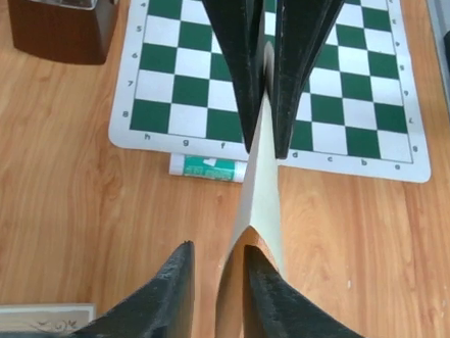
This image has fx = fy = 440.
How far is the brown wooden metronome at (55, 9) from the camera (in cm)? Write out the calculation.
Actual size ≈ 10.2 cm
Endpoints: (8, 9), (116, 9)
Apparent size = 116 - 8 = 108 px
Depth = focal length * actual size / apparent size = 440 * 10.2 / 108 = 41.6 cm
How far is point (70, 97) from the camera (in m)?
0.432
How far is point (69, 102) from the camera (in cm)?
42.9
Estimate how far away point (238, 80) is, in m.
0.162
